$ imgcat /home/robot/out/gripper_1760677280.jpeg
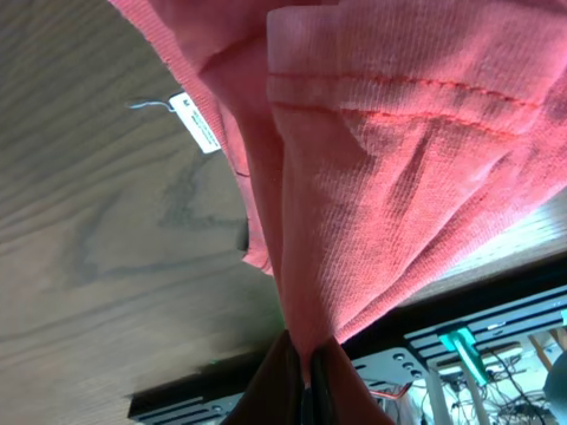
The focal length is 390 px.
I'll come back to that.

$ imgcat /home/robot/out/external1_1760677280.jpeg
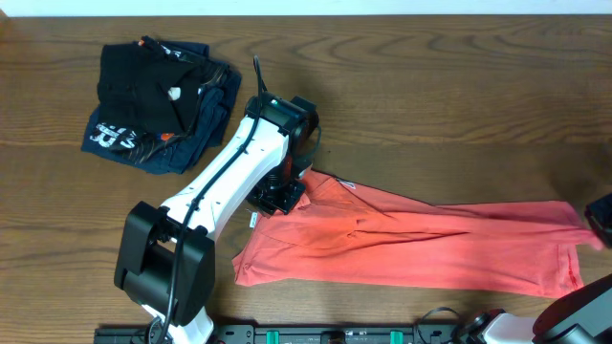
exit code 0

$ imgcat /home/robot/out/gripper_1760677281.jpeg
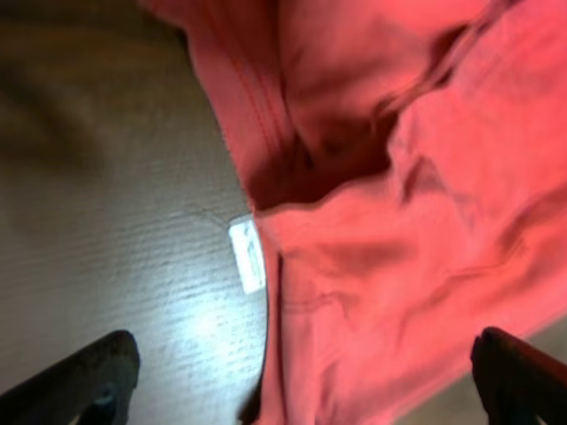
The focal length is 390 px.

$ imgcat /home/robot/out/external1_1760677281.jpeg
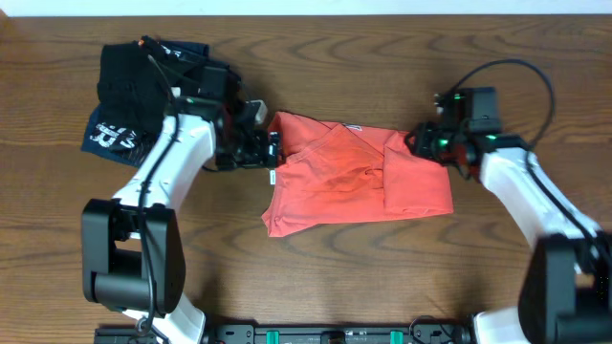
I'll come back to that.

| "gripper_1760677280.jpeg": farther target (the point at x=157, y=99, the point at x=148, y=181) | the point at x=148, y=181 |
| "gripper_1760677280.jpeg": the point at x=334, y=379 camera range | 6.6 centimetres |
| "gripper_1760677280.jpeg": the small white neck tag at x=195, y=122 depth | 18.0 centimetres |
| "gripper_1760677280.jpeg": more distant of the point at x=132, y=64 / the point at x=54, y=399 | the point at x=54, y=399 |
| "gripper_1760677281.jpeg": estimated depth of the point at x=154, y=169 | 14.3 centimetres |
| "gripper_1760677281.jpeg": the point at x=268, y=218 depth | 15.4 centimetres |
